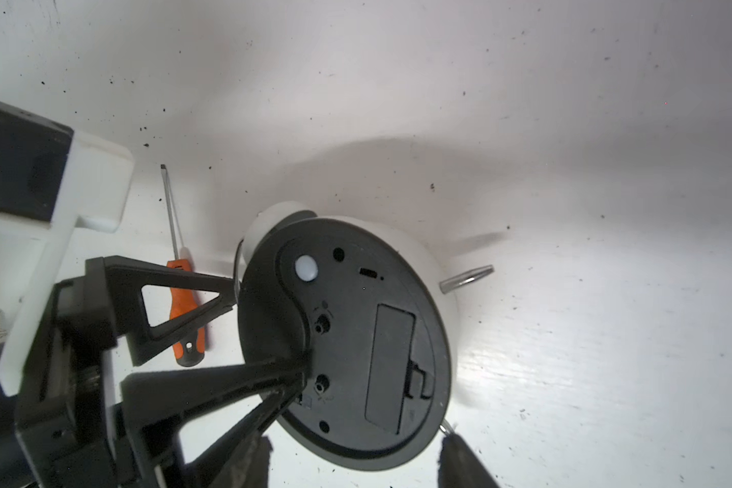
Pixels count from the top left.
TCP approach offset of the battery cover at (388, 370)	5.1 cm
TCP lateral offset to the battery cover	right by 1.7 cm
